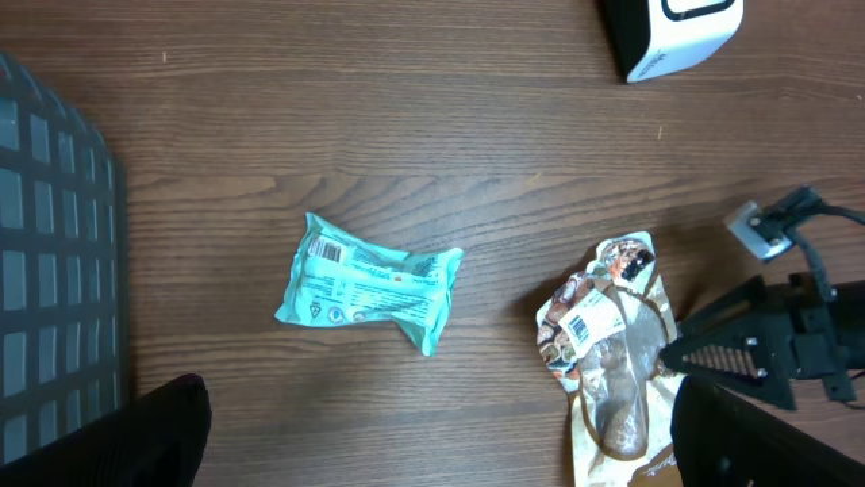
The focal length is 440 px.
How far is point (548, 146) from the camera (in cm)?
38.9
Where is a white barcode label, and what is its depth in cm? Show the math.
Position in the image: (326, 248)
Edge pixels: (311, 244), (344, 253)
Span in the image = sqrt((344 - 311)**2 + (253 - 244)**2) = 34 px
Real span ~ 2.5 cm
Distance from the camera = focal length * real span / span in the image = 440 * 2.5 / 34 = 32.4 cm
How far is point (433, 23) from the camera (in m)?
0.381
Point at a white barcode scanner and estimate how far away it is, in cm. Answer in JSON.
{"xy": [668, 33], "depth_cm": 34.7}
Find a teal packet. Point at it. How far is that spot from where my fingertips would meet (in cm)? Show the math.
Where the fingertips would meet: pixel (430, 400), depth ~ 9.5 cm
Teal packet: pixel (358, 282), depth ~ 32.1 cm
Forward = object depth - fingertip depth = 32.1 - 9.5 = 22.6 cm
Right of the fingertips ~ -5.5 cm
Down from the fingertips ~ -0.7 cm
Distance = sqrt(forward**2 + right**2 + down**2) = sqrt(22.6**2 + (-5.5)**2 + (-0.7)**2) = 23.3 cm
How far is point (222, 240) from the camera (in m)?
0.340
